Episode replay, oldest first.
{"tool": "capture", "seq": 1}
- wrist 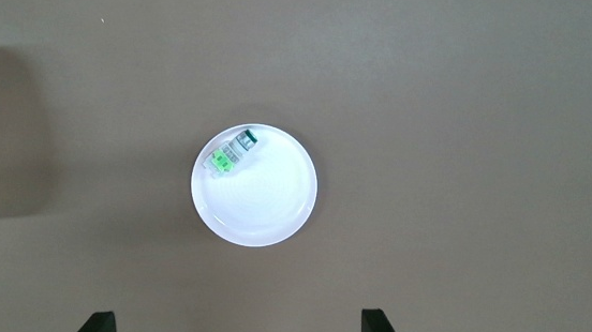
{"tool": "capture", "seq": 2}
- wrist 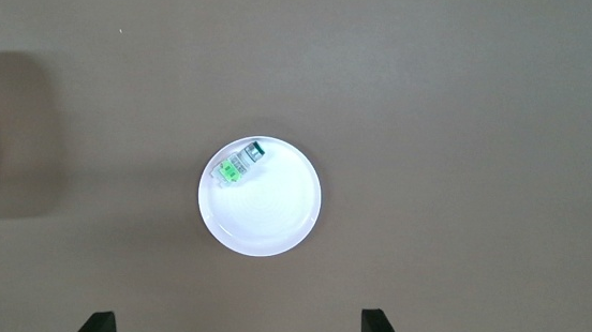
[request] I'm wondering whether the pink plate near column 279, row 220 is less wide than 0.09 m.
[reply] No
